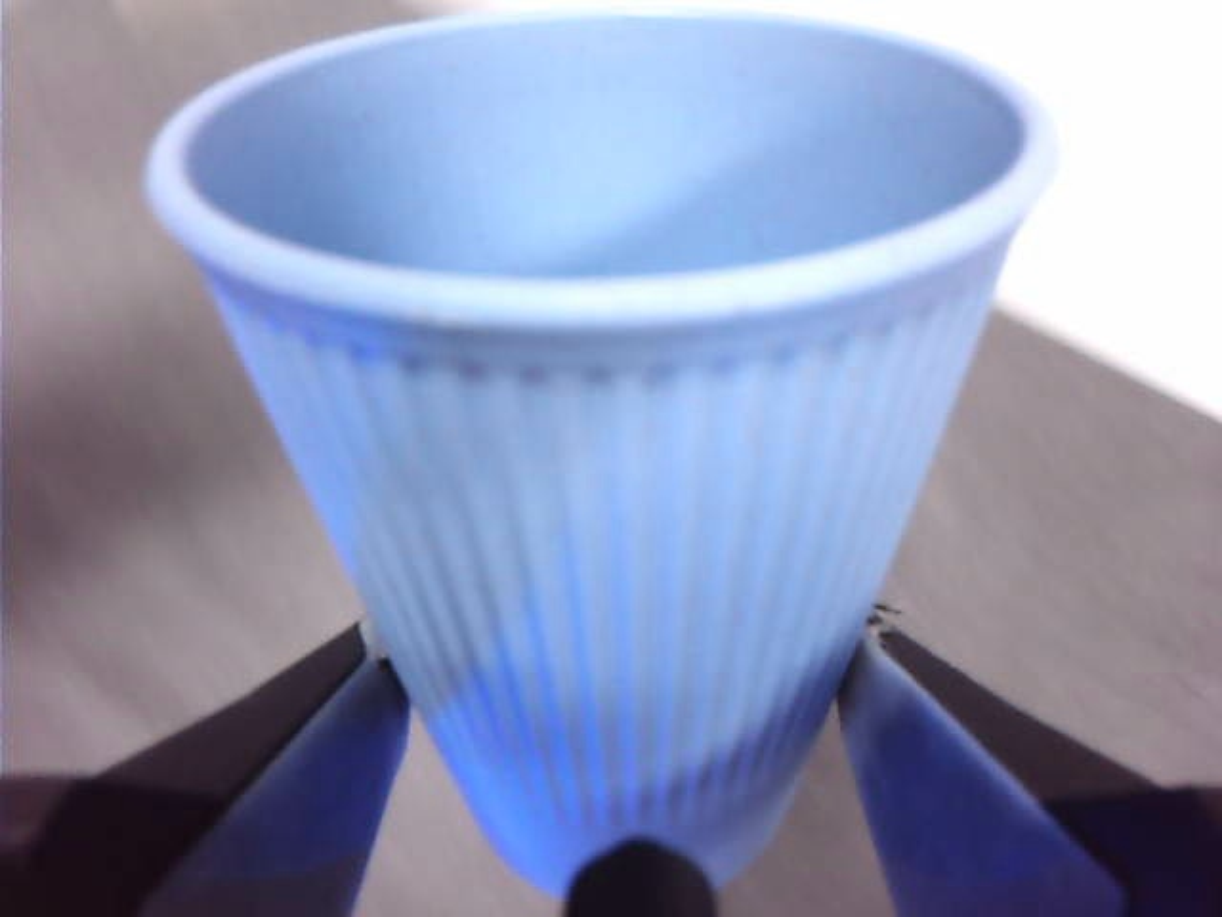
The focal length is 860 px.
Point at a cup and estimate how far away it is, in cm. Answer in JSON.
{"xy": [611, 440], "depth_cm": 5.8}
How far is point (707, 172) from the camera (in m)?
0.11
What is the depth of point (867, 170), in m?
0.10
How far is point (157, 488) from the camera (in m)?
0.40
